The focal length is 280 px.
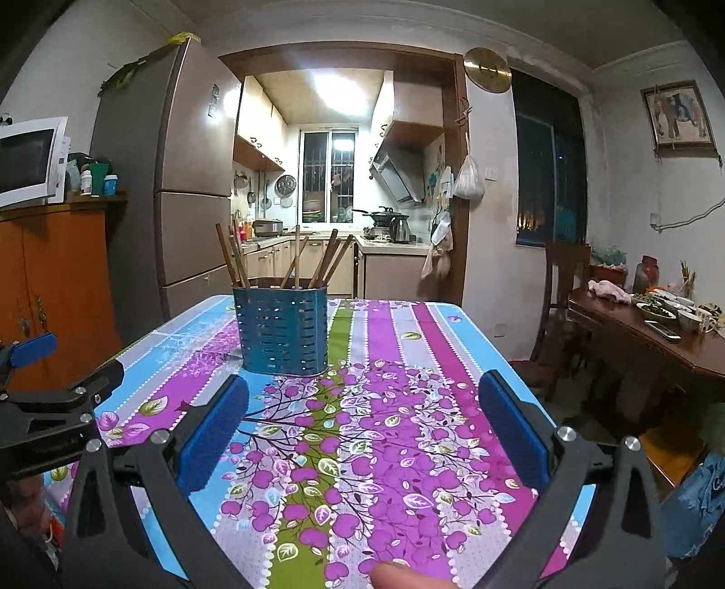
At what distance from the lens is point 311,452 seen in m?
0.27

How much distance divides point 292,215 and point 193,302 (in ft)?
8.84

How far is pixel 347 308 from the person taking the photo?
0.74 metres

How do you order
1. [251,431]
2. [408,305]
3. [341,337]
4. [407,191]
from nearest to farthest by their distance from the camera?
[251,431] < [341,337] < [408,305] < [407,191]

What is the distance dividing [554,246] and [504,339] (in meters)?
0.74

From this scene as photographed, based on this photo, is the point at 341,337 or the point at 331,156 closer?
the point at 341,337

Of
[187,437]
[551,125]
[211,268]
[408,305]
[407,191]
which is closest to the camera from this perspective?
[187,437]

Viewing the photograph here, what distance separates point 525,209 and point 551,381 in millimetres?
1108

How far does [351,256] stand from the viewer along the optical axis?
3.14m

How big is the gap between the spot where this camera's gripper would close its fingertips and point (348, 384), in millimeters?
290

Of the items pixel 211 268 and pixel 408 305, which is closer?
pixel 408 305

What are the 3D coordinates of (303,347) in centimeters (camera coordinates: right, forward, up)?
(-9.1, 40.4, -7.1)

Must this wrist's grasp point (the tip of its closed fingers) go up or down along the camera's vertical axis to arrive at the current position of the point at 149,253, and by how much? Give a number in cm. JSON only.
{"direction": "up", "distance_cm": 20.8}

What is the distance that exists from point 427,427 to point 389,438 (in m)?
0.05

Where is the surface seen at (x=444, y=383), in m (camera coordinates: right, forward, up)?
(0.124, 0.403, -0.129)

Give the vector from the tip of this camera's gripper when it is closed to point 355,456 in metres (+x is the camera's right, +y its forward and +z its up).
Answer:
(-0.010, 0.138, -0.132)

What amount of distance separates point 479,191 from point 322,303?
1377mm

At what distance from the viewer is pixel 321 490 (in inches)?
8.61

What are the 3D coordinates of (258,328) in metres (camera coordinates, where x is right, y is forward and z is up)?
(-0.159, 0.396, -0.043)

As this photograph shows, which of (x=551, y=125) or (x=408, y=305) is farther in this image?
(x=551, y=125)

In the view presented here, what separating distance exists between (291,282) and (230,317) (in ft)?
1.02

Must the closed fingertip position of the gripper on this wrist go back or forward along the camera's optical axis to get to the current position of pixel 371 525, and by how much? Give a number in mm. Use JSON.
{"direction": "forward", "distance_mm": 53}

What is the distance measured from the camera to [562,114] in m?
1.39

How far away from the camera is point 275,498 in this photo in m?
0.20

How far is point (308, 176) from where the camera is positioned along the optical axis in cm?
342.6

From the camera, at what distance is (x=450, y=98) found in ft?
4.52

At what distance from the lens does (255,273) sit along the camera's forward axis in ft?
6.41
